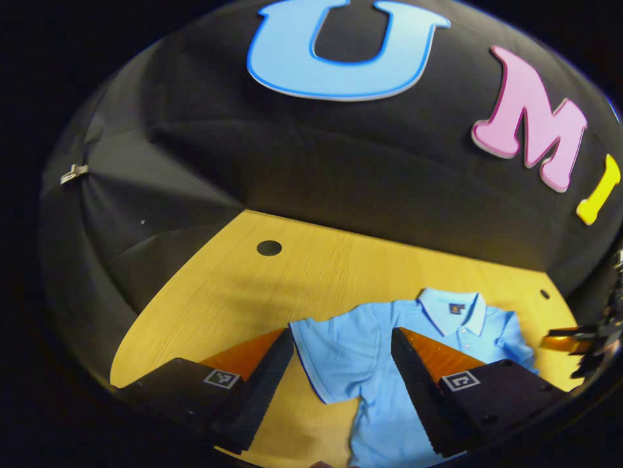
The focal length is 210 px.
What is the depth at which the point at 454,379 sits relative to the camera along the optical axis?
51 millimetres

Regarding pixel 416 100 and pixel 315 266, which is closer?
pixel 416 100

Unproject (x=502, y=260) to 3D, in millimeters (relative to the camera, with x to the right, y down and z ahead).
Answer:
(559, 90, 424)

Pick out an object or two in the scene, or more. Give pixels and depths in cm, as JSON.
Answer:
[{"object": "light blue polo shirt", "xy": [359, 355], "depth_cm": 24.0}, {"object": "wooden table", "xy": [236, 292], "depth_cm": 33.9}]

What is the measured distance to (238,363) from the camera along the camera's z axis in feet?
0.30

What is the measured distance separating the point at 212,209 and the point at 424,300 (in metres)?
0.55

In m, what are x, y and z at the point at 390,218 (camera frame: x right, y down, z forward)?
(0.169, -0.040, 0.430)

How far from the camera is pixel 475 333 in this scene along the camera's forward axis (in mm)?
253

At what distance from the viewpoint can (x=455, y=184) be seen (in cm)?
31.4

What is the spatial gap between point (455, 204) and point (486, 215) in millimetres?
91

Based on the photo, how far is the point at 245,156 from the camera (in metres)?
0.39

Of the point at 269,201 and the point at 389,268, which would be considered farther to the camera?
the point at 269,201

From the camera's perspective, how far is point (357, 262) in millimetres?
434

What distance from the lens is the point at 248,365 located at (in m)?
0.09

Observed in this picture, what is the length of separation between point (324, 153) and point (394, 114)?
0.467 feet

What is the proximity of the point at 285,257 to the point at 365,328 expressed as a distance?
224 mm

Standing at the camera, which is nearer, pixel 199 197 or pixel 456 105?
pixel 456 105

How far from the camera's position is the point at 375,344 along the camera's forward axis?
25.6cm
